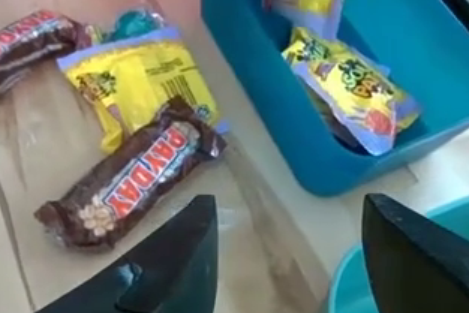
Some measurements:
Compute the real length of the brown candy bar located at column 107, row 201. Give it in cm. approximately 9.6 cm
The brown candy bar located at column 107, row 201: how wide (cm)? approximately 3.3 cm
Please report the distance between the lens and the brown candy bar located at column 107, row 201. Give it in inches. approximately 9.5 in
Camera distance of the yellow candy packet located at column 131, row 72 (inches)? approximately 11.5 in
